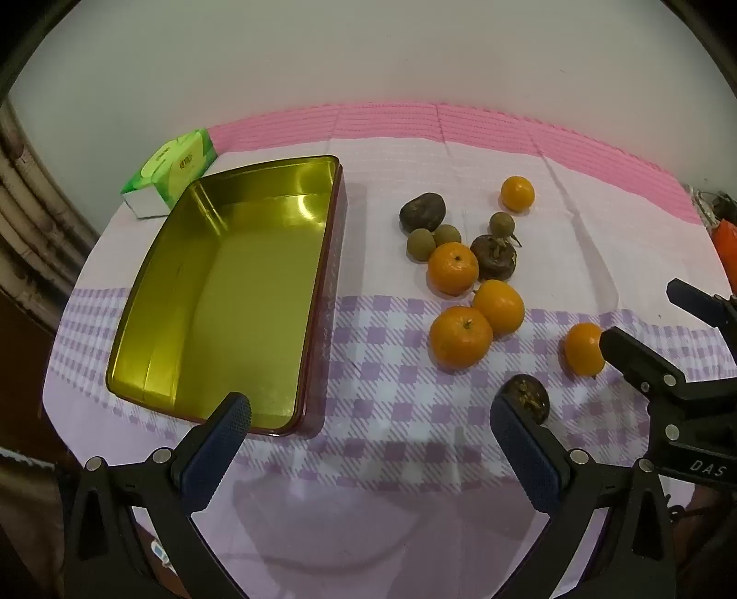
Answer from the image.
Is the breadth of the orange at (461, 333) smaller than 0.9 in? Write 1 for yes and 0 for no.
Answer: 0
Tell me the distance from the viewpoint to the dark fruit at (426, 211). Give it in inches. No need to be exact.
Answer: 9 in
Please determine how far apart the dark fruit at (426, 211) and the orange at (461, 333) are. Give it in inches. No need to be exact.
Answer: 4 in
Tell me the distance from the viewpoint to the green tissue pack at (152, 192). Give it in inches. No need to be exact.
Answer: 11 in
